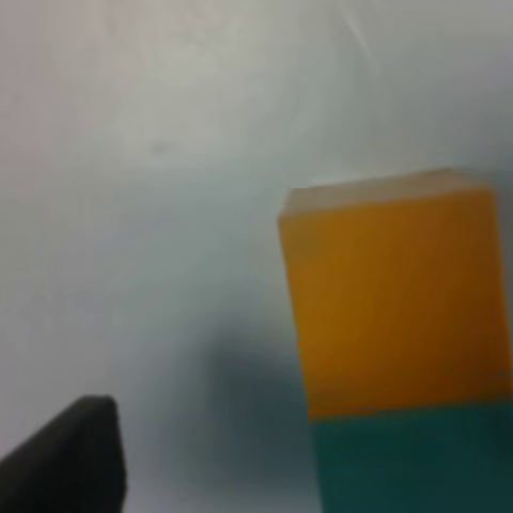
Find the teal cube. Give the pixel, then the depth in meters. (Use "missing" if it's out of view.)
(420,465), 0.114 m
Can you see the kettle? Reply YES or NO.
NO.
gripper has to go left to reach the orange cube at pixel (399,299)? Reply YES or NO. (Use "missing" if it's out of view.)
NO.
